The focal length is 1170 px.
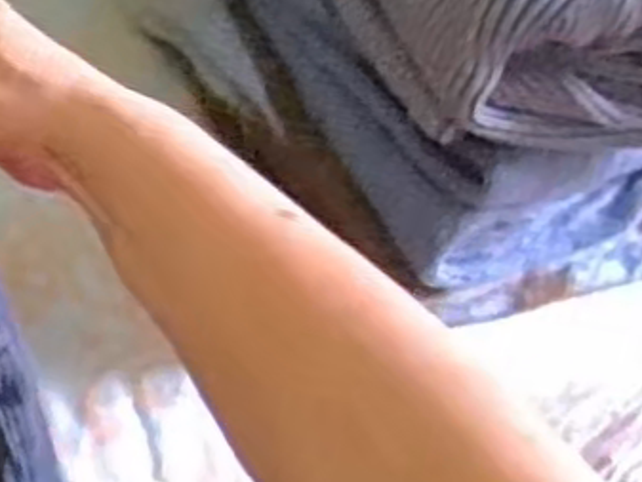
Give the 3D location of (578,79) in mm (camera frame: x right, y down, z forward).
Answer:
(123, -81, 613)

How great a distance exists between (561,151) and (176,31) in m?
0.269

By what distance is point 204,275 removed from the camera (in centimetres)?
43.0

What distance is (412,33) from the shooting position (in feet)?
1.930

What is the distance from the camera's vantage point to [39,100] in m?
0.438

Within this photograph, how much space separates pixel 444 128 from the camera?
61.8 cm

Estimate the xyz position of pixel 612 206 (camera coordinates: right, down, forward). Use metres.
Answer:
(0.167, -0.022, 0.746)

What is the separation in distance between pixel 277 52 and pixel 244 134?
54 millimetres

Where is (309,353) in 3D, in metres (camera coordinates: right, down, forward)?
(-0.005, 0.038, 0.408)

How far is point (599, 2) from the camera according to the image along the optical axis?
0.562 m

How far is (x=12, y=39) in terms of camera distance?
456 mm

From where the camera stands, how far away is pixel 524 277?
751 mm

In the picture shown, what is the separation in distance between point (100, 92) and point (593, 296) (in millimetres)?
442

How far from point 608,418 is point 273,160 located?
32.3 cm

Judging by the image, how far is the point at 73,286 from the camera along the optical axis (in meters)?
0.708

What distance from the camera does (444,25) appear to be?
574 mm
